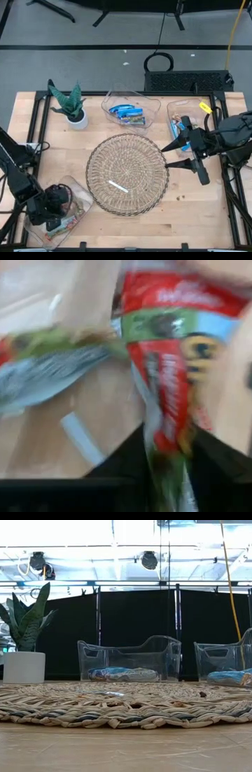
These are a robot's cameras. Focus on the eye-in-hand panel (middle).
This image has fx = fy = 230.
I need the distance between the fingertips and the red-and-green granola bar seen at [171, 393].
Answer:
3.9 cm
